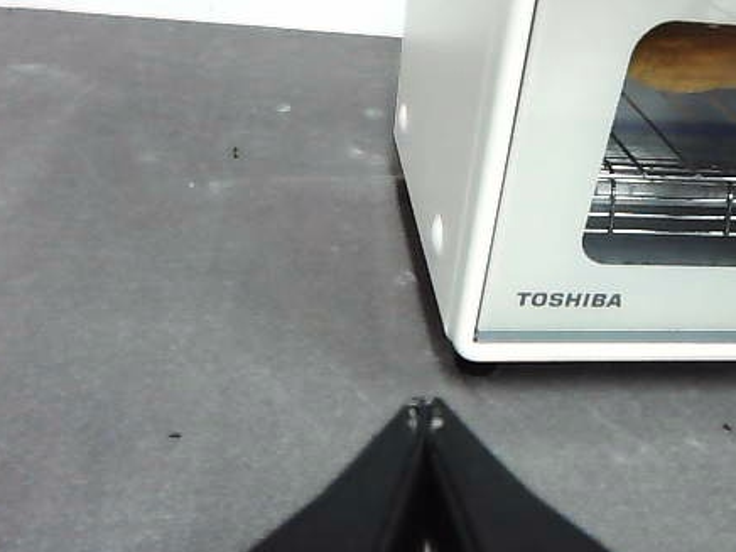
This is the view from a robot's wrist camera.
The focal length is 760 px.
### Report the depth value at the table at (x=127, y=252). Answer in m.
0.376m

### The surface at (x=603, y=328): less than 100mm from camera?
No

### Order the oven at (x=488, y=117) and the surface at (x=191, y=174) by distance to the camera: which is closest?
The oven at (x=488, y=117)

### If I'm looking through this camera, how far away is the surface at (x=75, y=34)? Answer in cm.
63.9cm

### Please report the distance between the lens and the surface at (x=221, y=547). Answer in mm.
243mm

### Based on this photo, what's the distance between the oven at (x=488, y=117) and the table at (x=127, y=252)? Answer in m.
0.209m

